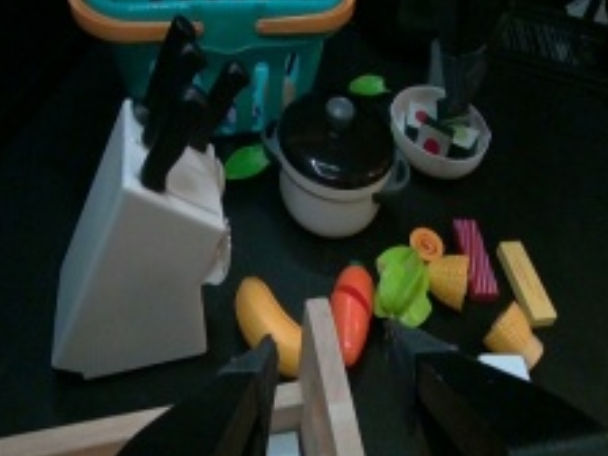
Pulling a blind down over this picture from the top, which disappears first: the knobbed lid or the carrot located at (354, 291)? Answer: the knobbed lid
Horizontally speaking, is the carrot between the banana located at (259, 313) and the right edge of the image? Answer: yes
Seen from the camera, does reaching the banana from its right put the hand between the carrot and the banana? Answer: yes
If a horizontal line swept down the image from its top edge, which would it touch first, the carrot or the knobbed lid? Answer: the knobbed lid
